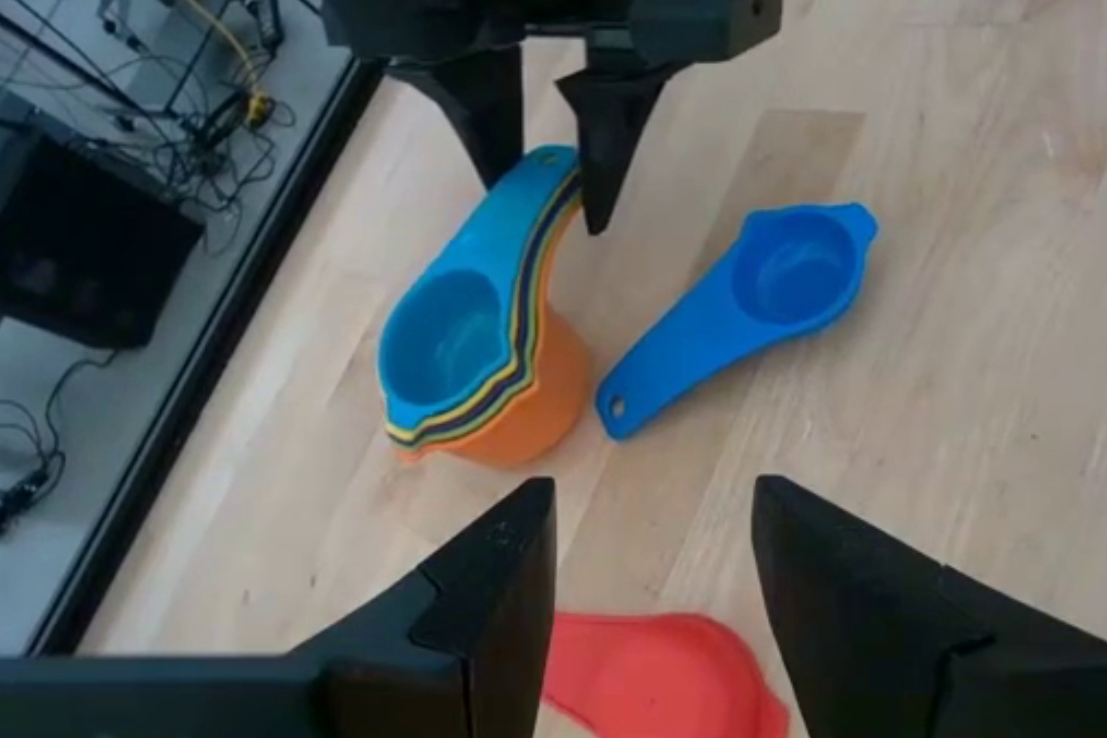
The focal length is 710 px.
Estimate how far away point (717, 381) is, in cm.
29.4
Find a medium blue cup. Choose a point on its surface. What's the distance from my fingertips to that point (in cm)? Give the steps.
Where the fingertips would meet: at (660, 518), depth ≈ 11.0 cm
Medium blue cup: at (780, 287), depth ≈ 28.7 cm
Forward = object depth - fingertip depth = 28.7 - 11.0 = 17.7 cm
Right of the fingertips ≈ 6.5 cm
Down from the fingertips ≈ -6.3 cm
Straight-line distance = sqrt(forward^2 + right^2 + down^2) = sqrt(17.7^2 + 6.5^2 + (-6.3)^2) = 19.9 cm
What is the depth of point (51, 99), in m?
2.51
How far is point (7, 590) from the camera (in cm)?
214.9
